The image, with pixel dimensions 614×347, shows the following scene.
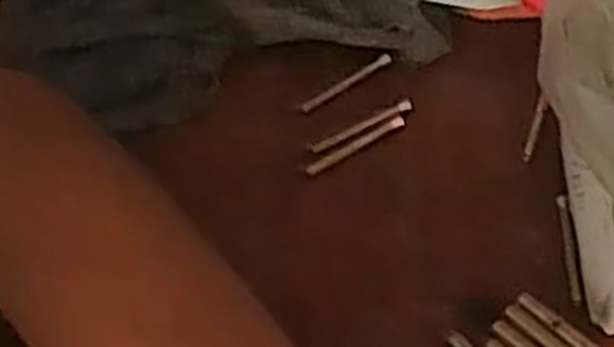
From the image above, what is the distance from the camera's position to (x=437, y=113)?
0.435 meters

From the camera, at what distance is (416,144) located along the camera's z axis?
42.7 centimetres

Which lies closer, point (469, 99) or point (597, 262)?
point (597, 262)

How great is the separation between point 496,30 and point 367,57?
61 mm

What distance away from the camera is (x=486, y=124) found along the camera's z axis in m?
0.429

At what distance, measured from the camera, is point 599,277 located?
1.136 feet

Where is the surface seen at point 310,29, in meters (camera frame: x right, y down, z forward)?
(0.002, -0.063, 0.451)

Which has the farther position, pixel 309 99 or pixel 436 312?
pixel 309 99

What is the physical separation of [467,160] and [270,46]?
10.4cm

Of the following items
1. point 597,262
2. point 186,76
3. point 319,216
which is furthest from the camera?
point 186,76

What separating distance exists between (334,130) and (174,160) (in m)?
0.068

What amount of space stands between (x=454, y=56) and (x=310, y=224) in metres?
0.107

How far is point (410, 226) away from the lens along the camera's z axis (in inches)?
15.81

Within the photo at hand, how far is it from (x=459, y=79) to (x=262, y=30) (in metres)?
0.090

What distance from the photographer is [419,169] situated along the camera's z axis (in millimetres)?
419

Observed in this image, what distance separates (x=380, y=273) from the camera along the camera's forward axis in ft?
1.271

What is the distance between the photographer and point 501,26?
457mm

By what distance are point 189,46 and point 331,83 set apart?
6.6 cm

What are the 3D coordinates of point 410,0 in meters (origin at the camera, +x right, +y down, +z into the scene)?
(0.045, -0.075, 0.440)

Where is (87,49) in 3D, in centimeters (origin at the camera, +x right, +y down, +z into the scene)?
(-9.4, -5.4, 45.6)

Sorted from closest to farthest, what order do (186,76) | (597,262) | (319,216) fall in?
(597,262), (319,216), (186,76)

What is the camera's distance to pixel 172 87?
45.7 cm
